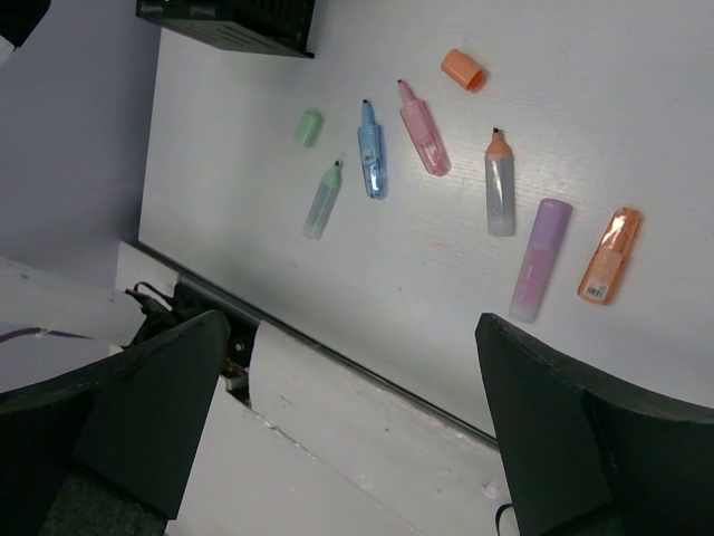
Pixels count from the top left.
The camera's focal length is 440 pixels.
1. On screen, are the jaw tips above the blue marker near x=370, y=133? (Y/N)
N
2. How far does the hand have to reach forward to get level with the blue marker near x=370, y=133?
Approximately 0.350 meters
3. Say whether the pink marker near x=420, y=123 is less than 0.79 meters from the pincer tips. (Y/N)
Y
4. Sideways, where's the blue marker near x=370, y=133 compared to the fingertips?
0.008 meters right
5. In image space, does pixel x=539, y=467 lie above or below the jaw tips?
Below
